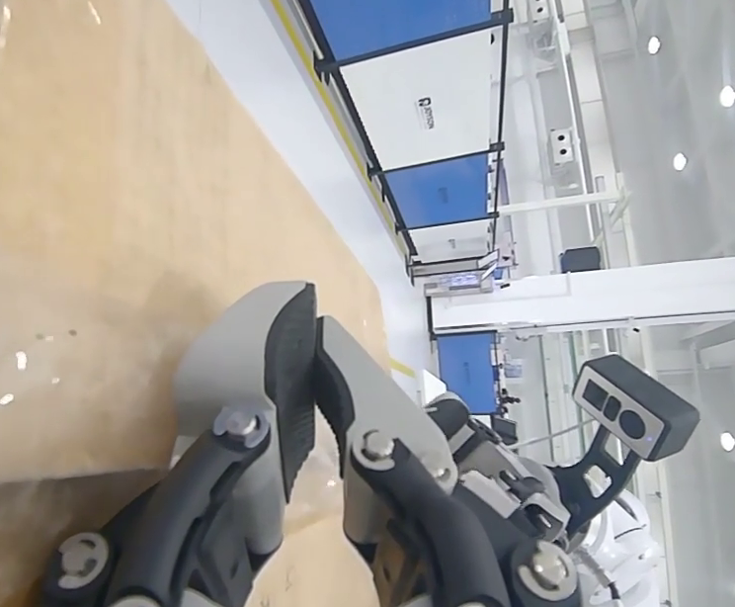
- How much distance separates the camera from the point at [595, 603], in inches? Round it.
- approx. 14 inches
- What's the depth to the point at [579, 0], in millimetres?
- approx. 6296 millimetres
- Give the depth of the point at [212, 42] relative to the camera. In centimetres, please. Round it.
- approx. 169 centimetres
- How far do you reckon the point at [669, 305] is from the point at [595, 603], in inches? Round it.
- approx. 219 inches
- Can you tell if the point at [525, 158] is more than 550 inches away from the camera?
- nope
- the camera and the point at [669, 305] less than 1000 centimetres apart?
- yep
